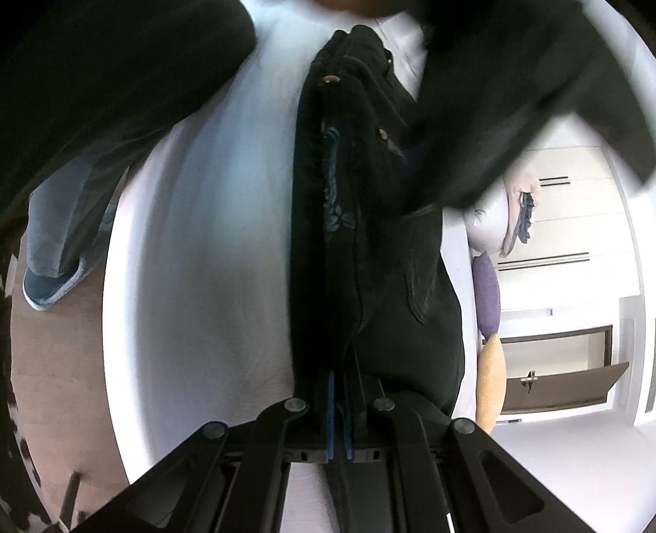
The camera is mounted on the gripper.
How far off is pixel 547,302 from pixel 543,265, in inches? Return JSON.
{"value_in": 13.7}
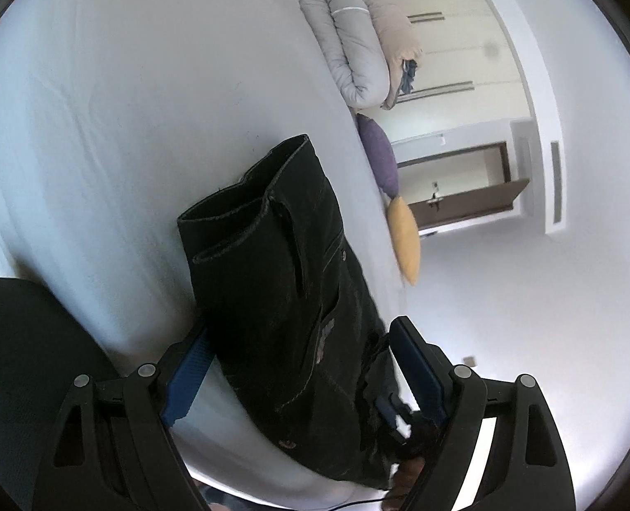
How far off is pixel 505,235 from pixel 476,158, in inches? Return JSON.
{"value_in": 39.8}
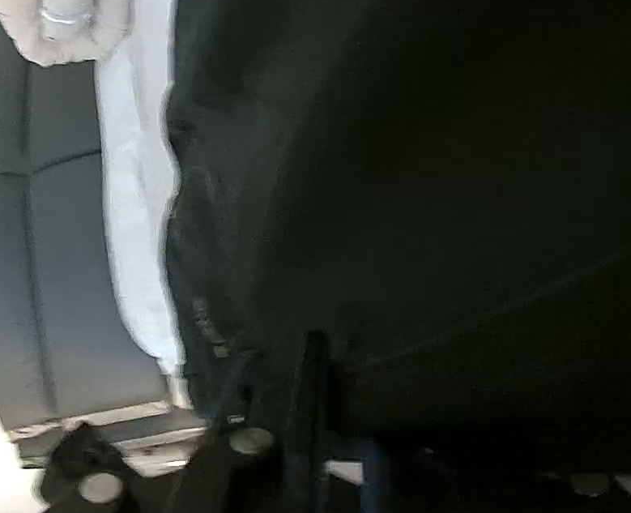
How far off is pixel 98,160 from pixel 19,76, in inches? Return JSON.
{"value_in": 21.2}
